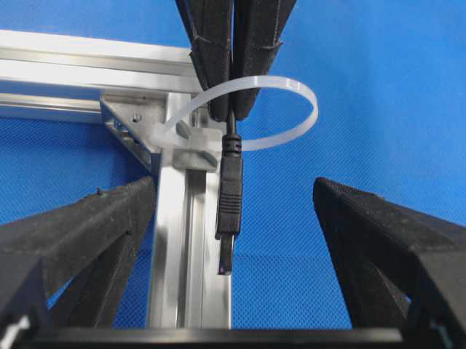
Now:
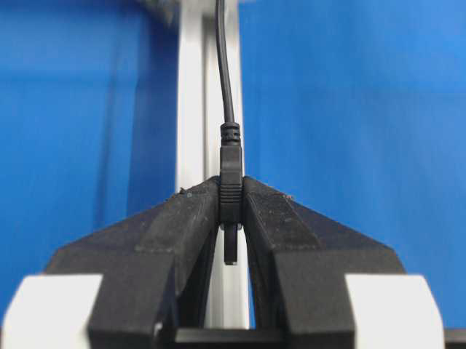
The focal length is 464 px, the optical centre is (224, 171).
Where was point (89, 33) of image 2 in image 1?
[47, 179]
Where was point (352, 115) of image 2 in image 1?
hidden
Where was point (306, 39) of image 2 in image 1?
hidden
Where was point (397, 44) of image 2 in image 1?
[429, 195]
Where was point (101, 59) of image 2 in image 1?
hidden
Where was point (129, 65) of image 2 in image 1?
hidden
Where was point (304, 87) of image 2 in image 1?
[318, 257]
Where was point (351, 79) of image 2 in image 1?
hidden
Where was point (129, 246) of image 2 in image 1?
on the gripper
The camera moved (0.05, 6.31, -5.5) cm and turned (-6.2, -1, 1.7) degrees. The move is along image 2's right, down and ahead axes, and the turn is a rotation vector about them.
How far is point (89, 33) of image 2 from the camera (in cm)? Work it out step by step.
Match in image 1: (47, 179)
Lens distortion: small
With the camera's turn undone = (47, 179) rotated by (6.2, 1, -1.7) degrees = (55, 134)
Parallax in y = 134 - 33 = 101 px
Pixels from centre = 134 - 171 = -37 px
Depth = (focal length · move down - pixels from centre · move ahead) / parallax = (464 · 6.31 - (-37) · (-5.5)) / 101 = (2927.84 - 203.5) / 101 = 2724.34 / 101 = 27.0 cm
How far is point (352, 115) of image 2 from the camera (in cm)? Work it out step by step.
Match in image 1: hidden, so can't triangulate
Depth ≈ 26.0 cm
